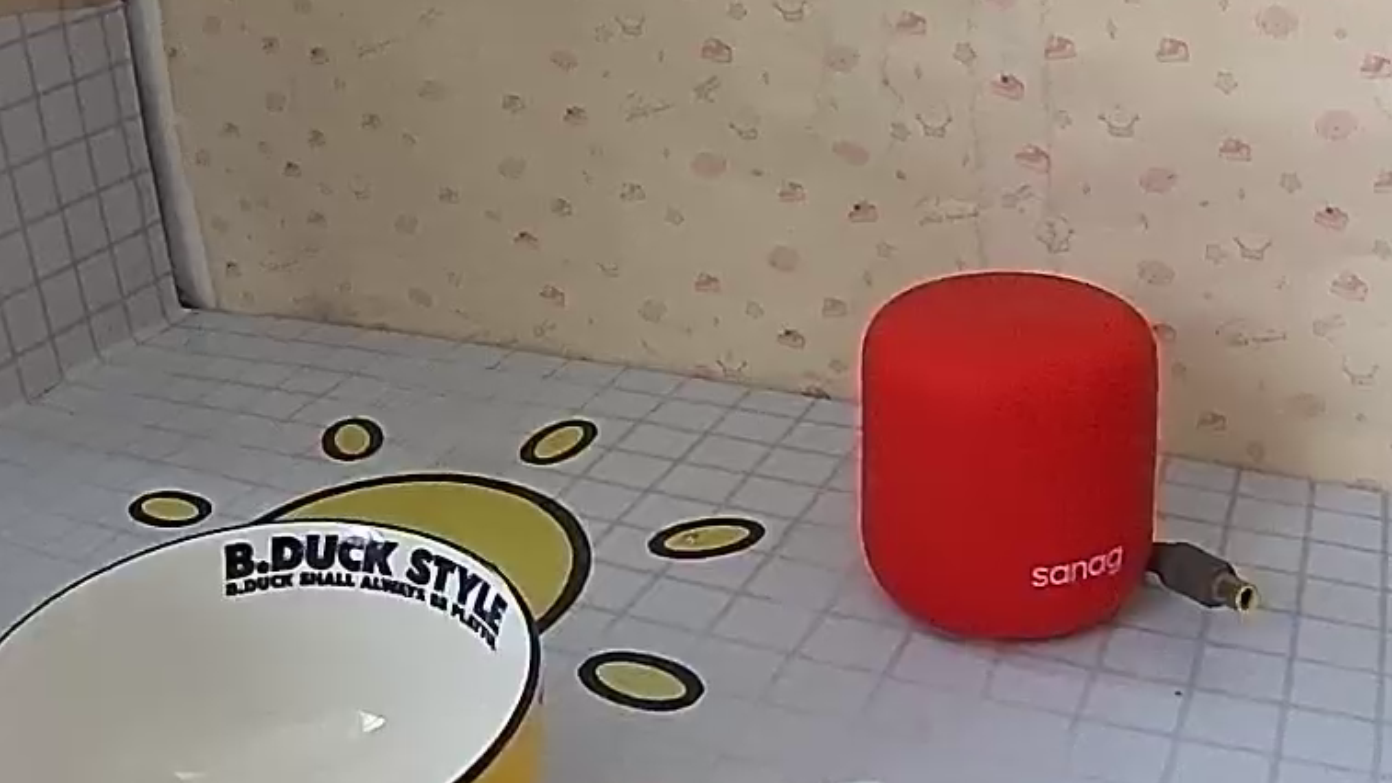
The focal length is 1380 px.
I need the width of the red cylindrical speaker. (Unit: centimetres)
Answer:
7.5 centimeters
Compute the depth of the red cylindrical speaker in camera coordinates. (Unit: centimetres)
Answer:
31.4 centimeters
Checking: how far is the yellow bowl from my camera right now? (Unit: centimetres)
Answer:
29.4 centimeters
